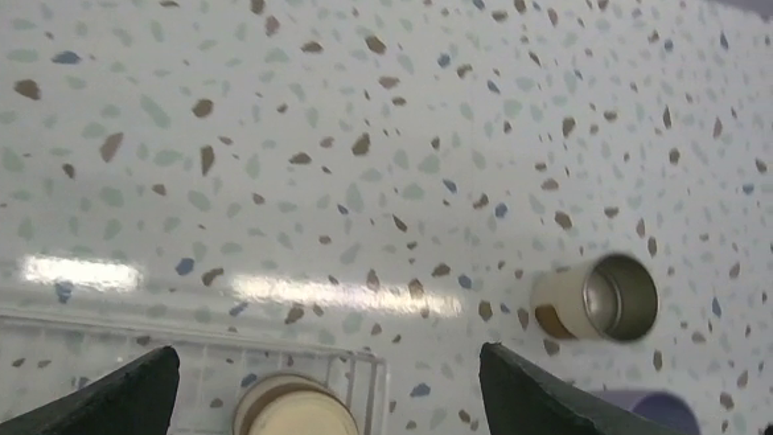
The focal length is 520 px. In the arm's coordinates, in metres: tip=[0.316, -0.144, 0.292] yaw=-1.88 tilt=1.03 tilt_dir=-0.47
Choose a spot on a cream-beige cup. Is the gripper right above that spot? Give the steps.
Cream-beige cup: pixel (604, 298)
Where the gripper would land: (253, 354)
Error right in the image ≈ 0.316 m
Error up in the image ≈ 0.052 m
Image right, in the arm's axes = (cos(yaw), sin(yaw)) = (cos(-1.88), sin(-1.88)) = (-0.304, -0.953)
Image up, in the arm's axes = (-sin(yaw), cos(yaw)) = (0.953, -0.304)
Move = error right × image right + error up × image up = 0.316 × (-0.304, -0.953) + 0.052 × (0.953, -0.304) = (-0.047, -0.317) m
New position = tip + move = (0.316, -0.144) + (-0.047, -0.317) = (0.269, -0.461) m
Distance to move = √((-0.047)² + (-0.317)²) = 0.320 m
Lined up (within 0.02 m)? 0.320 ≥ 0.02, so no
